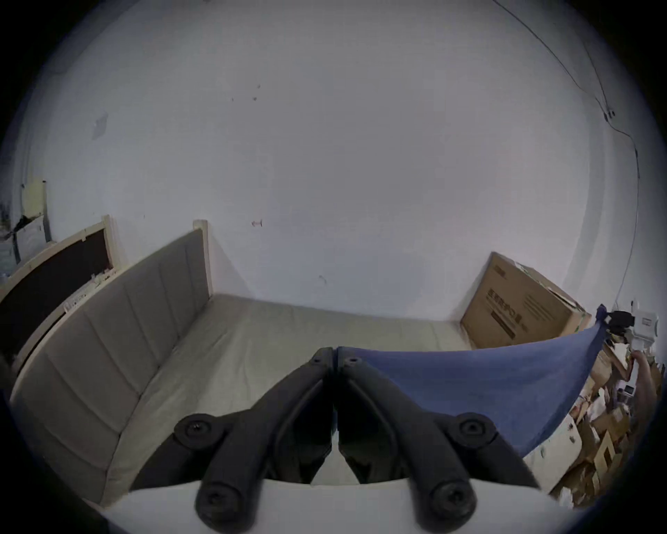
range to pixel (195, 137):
615 millimeters.
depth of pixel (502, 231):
845 millimeters.
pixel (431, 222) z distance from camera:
830 millimeters.
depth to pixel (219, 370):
552 millimeters.
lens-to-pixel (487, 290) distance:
918 millimeters.
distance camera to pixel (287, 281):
939 millimeters.
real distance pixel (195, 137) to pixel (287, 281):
830 millimeters.
